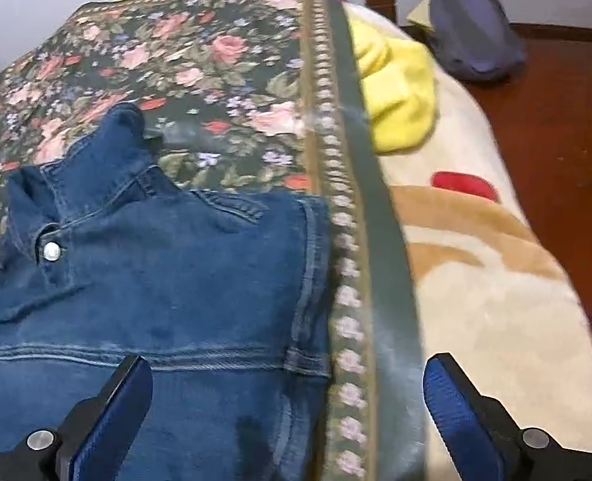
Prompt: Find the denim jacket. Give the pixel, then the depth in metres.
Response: (157,280), 0.242m

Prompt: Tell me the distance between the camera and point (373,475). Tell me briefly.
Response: By my estimate, point (373,475) is 0.165m from the camera.

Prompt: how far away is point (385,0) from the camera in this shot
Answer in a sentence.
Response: From where the picture was taken, point (385,0) is about 0.704m away.

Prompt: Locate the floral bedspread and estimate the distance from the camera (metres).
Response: (182,59), 0.430m

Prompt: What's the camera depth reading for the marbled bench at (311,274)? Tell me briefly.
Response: This photo doesn't show any marbled bench.

